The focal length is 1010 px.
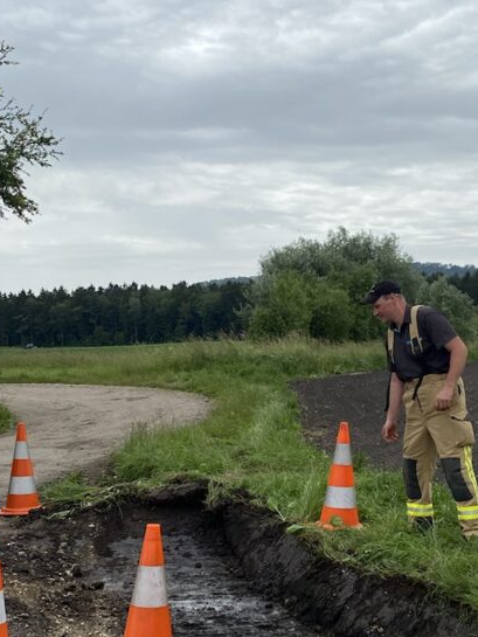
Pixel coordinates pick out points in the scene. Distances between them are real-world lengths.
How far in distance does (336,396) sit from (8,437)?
26.9ft

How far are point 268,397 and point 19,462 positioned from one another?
1018 cm

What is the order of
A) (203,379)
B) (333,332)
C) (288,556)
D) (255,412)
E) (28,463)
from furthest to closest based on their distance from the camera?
1. (333,332)
2. (203,379)
3. (255,412)
4. (28,463)
5. (288,556)

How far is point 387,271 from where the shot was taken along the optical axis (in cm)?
6126

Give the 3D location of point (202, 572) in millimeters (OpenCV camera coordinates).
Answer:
(-293, 2024, 7959)

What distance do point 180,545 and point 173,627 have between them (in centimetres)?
261

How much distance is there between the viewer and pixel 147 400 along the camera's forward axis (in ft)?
70.3

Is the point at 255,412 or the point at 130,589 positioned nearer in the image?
the point at 130,589

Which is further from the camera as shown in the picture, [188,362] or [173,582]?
[188,362]

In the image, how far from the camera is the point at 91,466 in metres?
11.6

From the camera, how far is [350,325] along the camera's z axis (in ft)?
150

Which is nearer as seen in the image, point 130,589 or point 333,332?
point 130,589

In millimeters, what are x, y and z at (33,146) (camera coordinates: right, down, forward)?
(-3569, -2958, 18383)

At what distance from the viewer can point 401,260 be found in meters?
63.4

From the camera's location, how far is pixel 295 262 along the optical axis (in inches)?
2315

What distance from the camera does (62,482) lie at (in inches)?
410

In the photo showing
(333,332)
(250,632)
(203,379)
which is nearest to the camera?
(250,632)

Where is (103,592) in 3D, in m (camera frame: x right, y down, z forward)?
(-0.97, 1.94, 7.12)

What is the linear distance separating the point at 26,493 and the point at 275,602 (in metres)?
3.21

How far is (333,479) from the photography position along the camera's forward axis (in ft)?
25.9

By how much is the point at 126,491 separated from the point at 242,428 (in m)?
3.80

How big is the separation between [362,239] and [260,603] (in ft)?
186

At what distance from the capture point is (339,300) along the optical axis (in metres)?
45.0
